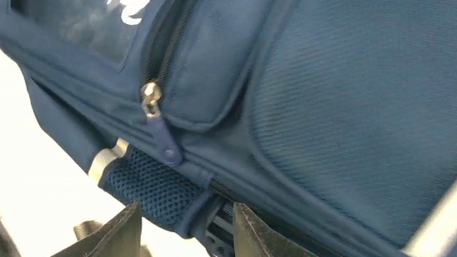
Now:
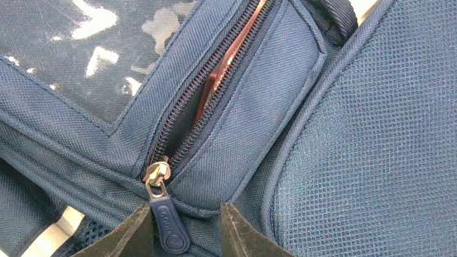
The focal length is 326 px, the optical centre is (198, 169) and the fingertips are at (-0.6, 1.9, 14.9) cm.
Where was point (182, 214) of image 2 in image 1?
[176, 128]
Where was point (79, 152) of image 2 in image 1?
[101, 88]
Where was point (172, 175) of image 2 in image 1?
[163, 94]
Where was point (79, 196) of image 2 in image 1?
[115, 125]
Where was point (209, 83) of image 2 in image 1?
[181, 10]
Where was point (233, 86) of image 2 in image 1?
[198, 8]
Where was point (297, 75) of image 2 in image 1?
out of view
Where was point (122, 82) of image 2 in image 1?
[122, 29]
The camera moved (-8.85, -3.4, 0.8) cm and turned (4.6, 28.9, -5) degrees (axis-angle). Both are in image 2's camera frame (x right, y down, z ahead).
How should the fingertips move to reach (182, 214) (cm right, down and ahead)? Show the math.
Match in image 1: (176, 128)
Lens distortion: small
Without the rotation = (176, 128) rotated by (-4.6, -28.9, 5) degrees = (-7, 140)
Disparity in x = -7 − 182 = -189 px
Pixels from centre = -7 − 198 = -205 px
Depth = (focal length × move right − pixels from centre × move ahead) / disparity = (326 × (-8.85) − (-205) × 0.8) / (-189) = (-2885.1 − (-164)) / (-189) = -2721.1 / (-189) = 14.4 cm
Right of the camera = (x − centre x) × depth / focal length = (182 − 198) × 14.4 / 326 = -0.7 cm
Down from the camera = (y − centre y) × depth / focal length = (214 − 169) × 14.4 / 326 = 2.0 cm
Offset = (right, down, depth) − fingertips = (-0.7, 2.0, 14.4) − (-0.6, 1.9, 14.9) = (-0.1, 0.1, -0.5) cm
Is that point where the fingertips would close? yes
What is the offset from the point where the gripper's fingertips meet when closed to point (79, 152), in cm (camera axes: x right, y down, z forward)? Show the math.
Match in image 1: (101, 88)
Lens distortion: small
Without the rotation = (101, 88) rotated by (-4.6, -28.9, 5) degrees = (-117, 73)
Disparity in x = -117 − 79 = -196 px
Pixels from centre = -117 − 198 = -315 px
Depth = (focal length × move right − pixels from centre × move ahead) / disparity = (326 × (-8.85) − (-315) × 0.8) / (-196) = (-2885.1 − (-252)) / (-196) = -2633.1 / (-196) = 13.4 cm
Right of the camera = (x − centre x) × depth / focal length = (79 − 198) × 13.4 / 326 = -4.9 cm
Down from the camera = (y − centre y) × depth / focal length = (152 − 169) × 13.4 / 326 = -0.7 cm
Offset = (right, down, depth) − fingertips = (-4.9, -0.7, 13.4) − (-0.6, 1.9, 14.9) = (-4.3, -2.6, -1.5) cm
Is that point where the fingertips would close? no
